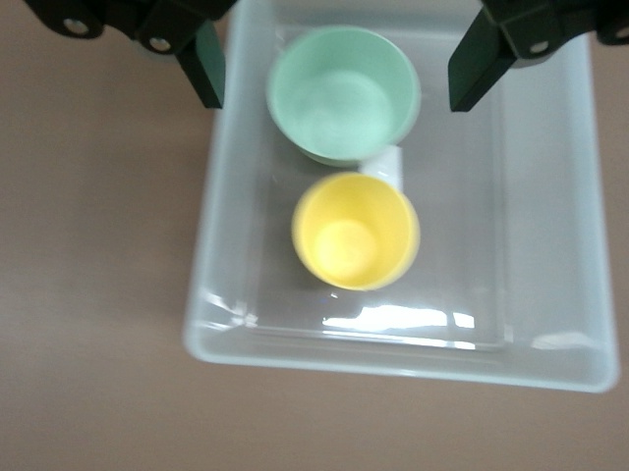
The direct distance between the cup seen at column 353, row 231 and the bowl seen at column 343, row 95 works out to 13.1cm.
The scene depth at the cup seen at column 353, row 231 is 31.8cm.
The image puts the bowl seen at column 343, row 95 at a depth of 35.4cm.
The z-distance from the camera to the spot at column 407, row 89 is 31.6cm.
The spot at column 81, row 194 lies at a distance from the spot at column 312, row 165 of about 21.1cm.
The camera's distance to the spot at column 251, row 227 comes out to 33.5cm.
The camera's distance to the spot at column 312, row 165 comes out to 34.6cm.
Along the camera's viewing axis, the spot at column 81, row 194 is 34.3cm out.
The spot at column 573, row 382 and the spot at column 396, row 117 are 23.3cm apart.
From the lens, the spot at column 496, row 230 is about 33.0cm away.
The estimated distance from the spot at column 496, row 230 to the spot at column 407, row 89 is 14.3cm.
